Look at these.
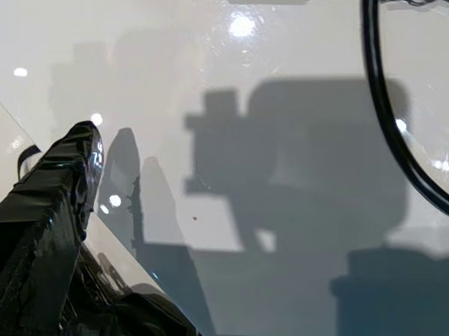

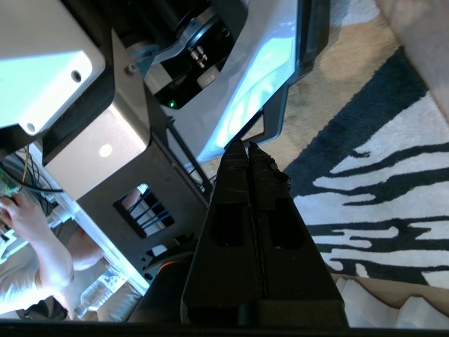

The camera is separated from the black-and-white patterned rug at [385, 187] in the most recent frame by 0.692 m.
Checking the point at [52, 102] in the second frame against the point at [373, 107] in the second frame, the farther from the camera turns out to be the point at [373, 107] in the second frame.
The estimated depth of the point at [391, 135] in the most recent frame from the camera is 0.605 m.
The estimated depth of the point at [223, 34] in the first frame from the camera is 0.148 m.
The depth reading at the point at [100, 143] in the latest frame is 0.295 m.
